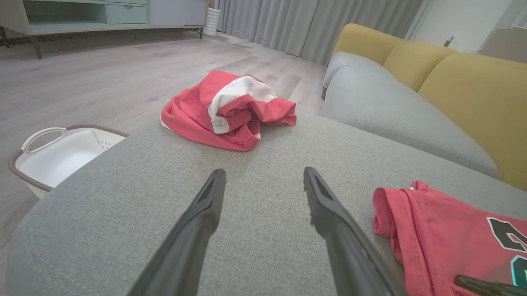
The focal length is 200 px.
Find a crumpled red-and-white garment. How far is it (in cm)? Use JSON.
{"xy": [230, 111], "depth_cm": 23.7}
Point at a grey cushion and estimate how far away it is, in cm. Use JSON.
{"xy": [164, 185], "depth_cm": 22.1}
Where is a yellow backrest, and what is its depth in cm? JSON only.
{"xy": [473, 90], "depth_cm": 93.5}
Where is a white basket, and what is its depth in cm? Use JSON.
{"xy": [62, 152], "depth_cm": 53.6}
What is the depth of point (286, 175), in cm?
26.6
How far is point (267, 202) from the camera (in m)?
0.227
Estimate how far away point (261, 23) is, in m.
3.473
